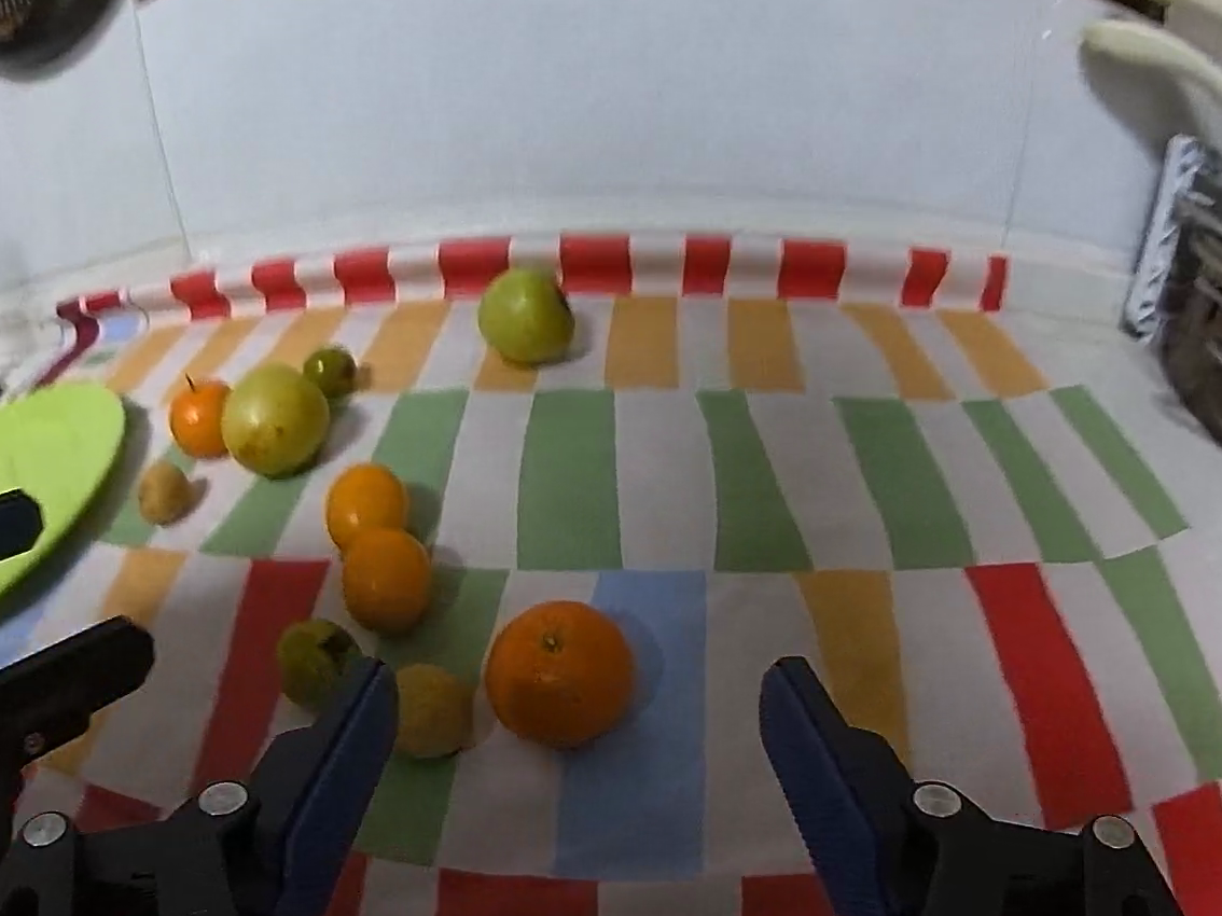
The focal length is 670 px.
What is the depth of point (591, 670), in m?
0.169
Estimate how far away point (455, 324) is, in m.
0.383
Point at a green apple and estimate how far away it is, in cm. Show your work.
Location: (525, 315)
Edge pixels: (522, 364), (530, 269)
Size in pixels = sqrt((530 - 522)**2 + (364 - 269)**2) = 95 px
True size ~ 4.8 cm
Distance = focal length * true size / size in pixels = 670 * 4.8 / 95 = 33.9 cm
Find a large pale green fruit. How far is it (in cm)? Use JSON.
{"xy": [274, 419], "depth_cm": 25.9}
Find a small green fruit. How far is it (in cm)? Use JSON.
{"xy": [315, 660], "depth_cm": 18.2}
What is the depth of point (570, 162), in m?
0.370
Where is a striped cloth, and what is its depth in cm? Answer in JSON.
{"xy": [785, 487], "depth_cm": 26.3}
